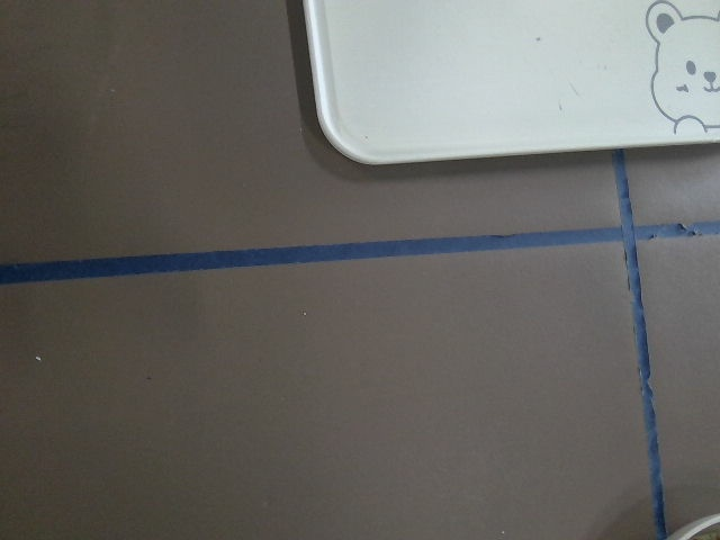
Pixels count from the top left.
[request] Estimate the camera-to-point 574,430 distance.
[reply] Around 344mm.
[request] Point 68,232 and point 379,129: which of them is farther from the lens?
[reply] Point 379,129.
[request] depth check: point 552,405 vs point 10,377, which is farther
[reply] Point 552,405.
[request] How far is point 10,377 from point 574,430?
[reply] Around 331mm.
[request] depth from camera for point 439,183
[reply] Around 331mm.
